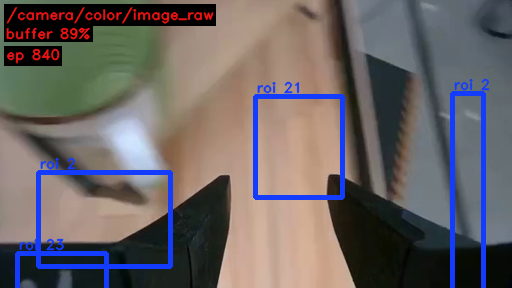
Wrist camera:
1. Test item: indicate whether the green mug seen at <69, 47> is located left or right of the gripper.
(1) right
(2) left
(2)
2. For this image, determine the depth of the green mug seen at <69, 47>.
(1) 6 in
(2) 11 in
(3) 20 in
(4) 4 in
(1)
